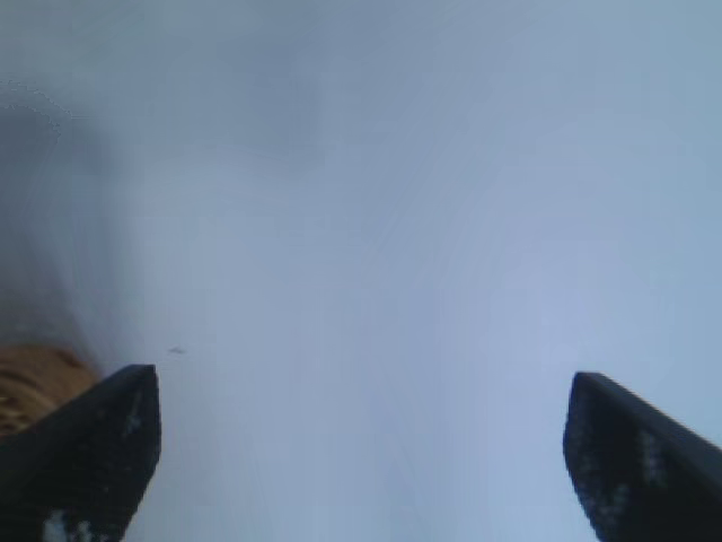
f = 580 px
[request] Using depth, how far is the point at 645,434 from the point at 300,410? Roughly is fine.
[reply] 229 mm
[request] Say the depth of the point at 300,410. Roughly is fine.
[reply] 302 mm
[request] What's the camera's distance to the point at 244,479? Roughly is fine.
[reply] 308 mm
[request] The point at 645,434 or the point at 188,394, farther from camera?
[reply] the point at 188,394
